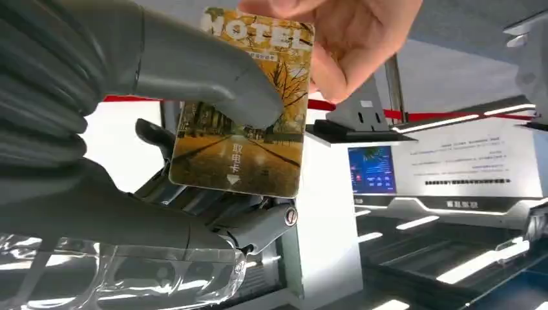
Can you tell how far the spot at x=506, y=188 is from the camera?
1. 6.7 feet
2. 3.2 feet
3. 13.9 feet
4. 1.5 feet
3
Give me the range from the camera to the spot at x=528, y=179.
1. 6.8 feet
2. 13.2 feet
2
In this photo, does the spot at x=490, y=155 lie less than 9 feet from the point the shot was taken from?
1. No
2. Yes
1
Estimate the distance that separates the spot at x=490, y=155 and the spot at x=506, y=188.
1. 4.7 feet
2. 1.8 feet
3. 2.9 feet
2
